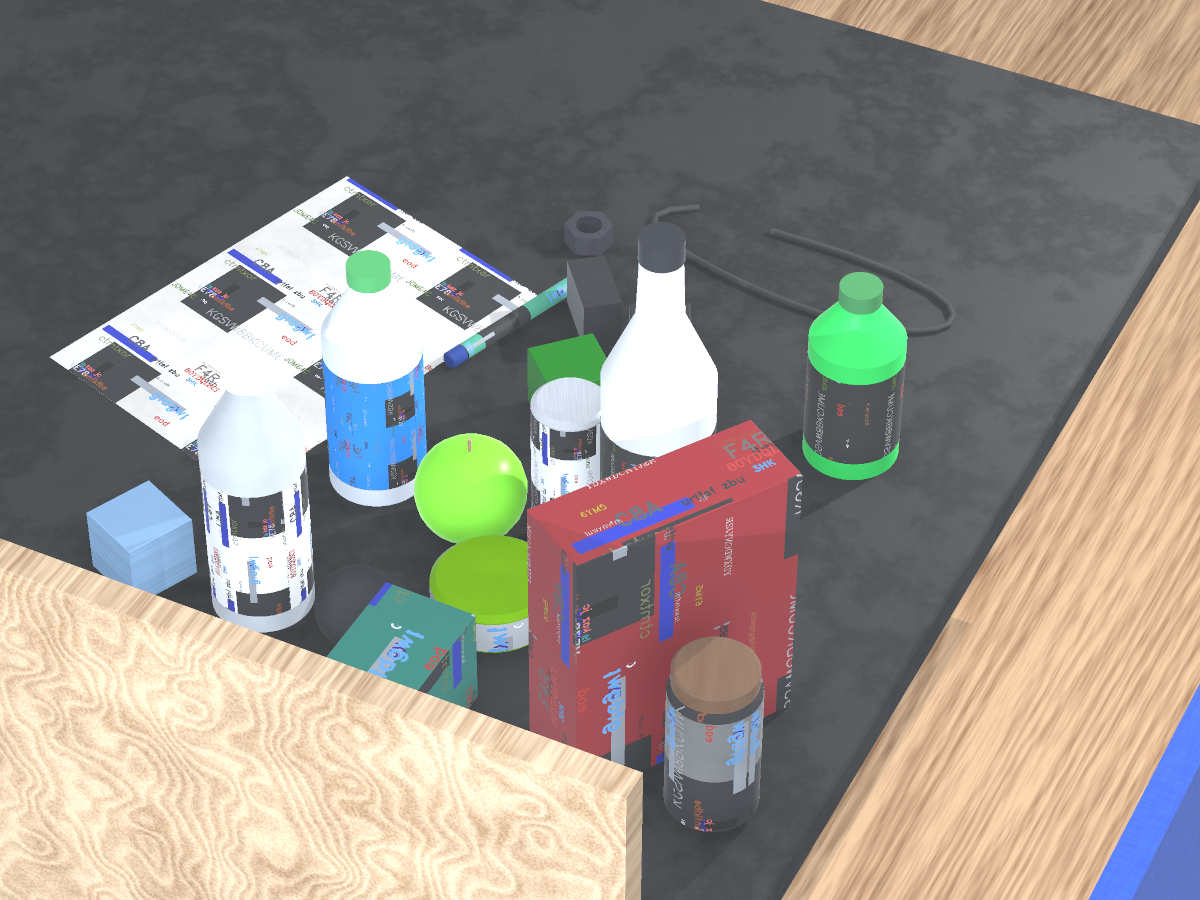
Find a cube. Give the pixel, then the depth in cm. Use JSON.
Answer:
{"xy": [142, 540], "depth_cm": 242.1}

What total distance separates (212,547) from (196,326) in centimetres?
31.1

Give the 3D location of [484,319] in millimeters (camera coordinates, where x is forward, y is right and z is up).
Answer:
(2670, -85, 96)

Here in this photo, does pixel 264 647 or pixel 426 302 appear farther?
pixel 426 302

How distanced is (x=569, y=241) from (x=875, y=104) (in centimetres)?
30.2

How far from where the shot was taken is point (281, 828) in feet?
6.715

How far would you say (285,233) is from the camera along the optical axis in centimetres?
274.4

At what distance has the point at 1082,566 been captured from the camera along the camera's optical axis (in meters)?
3.364

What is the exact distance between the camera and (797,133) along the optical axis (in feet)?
9.316

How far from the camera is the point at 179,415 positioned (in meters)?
2.590

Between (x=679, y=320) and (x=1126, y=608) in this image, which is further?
(x=1126, y=608)

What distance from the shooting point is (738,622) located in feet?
7.533

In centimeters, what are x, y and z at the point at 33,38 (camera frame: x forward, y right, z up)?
(292.9, -45.8, 33.3)

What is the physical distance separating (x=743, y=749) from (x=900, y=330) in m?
0.382

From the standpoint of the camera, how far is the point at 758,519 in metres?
2.244

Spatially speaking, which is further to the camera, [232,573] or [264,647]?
[232,573]

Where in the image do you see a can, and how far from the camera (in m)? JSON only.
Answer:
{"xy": [487, 588], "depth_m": 2.411}

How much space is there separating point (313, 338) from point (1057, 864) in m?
0.862

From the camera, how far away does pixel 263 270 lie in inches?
106.74
